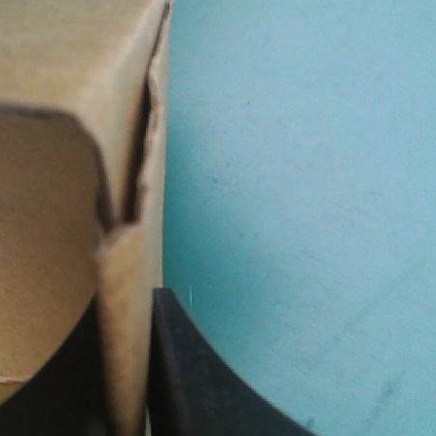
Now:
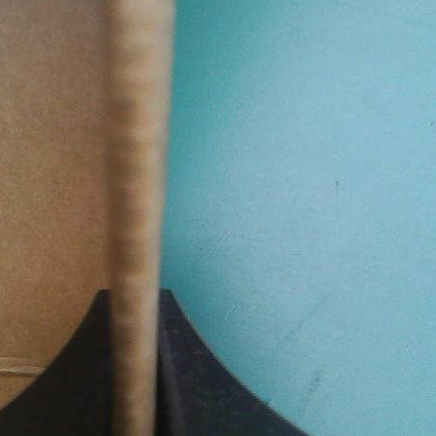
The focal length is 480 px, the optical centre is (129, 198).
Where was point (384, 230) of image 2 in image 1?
out of view
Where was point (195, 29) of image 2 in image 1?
out of view
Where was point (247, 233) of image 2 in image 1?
[301, 144]
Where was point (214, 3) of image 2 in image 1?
out of view
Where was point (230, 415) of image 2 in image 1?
on the gripper
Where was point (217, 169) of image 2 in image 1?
[254, 22]
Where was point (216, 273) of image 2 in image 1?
[240, 214]
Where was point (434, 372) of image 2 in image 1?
out of view
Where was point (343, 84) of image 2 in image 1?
out of view
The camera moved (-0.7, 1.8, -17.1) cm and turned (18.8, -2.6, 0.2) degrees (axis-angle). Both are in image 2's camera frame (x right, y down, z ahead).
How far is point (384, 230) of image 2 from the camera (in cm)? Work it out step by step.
Match in image 1: out of view, so can't triangulate
Depth by eye: about 36.0 cm
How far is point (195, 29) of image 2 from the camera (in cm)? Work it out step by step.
Match in image 1: out of view, so can't triangulate
Depth by eye: about 44.4 cm
